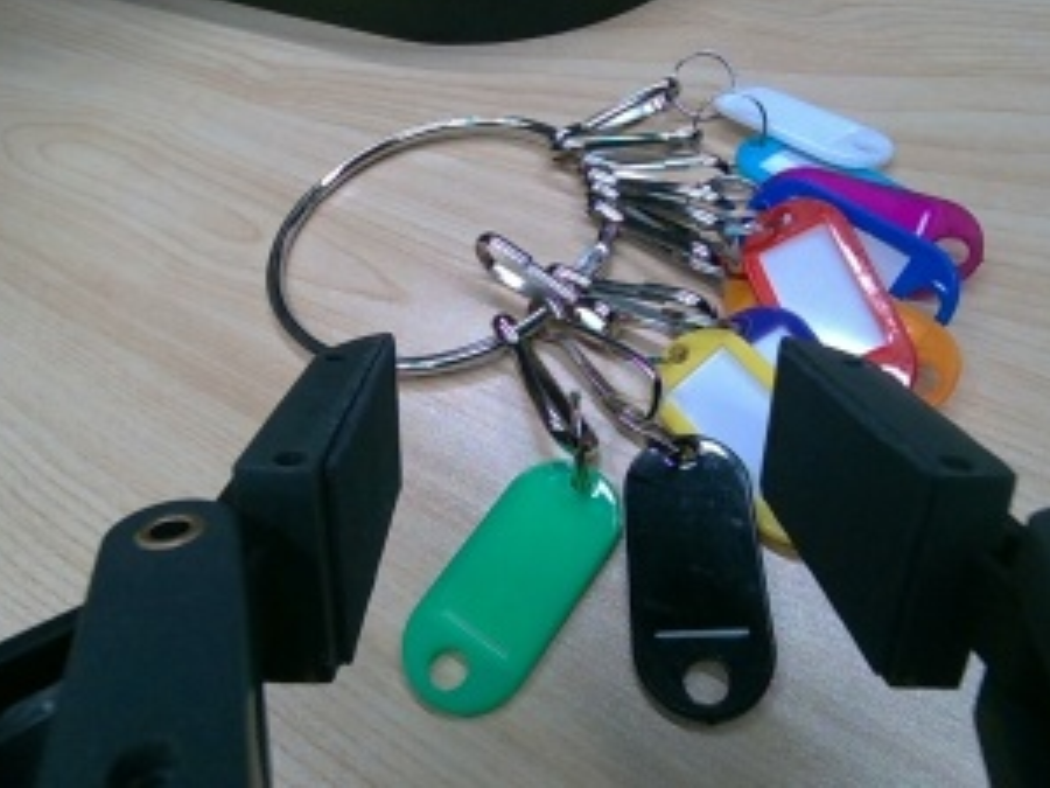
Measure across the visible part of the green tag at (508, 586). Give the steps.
True size: about 2.1 cm
Endpoints: (458, 552), (563, 623)
Size in pixels = sqrt((563 - 458)^2 + (623 - 552)^2) = 127 px
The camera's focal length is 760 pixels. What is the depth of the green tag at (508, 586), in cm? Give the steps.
Depth = focal length * true size / size in pixels = 760 * 2.1 / 127 = 12.6 cm
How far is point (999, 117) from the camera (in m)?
0.189
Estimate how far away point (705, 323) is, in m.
0.149
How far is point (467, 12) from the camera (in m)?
0.235
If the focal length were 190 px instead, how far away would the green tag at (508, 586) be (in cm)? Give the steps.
Depth = focal length * true size / size in pixels = 190 * 2.1 / 127 = 3.1 cm
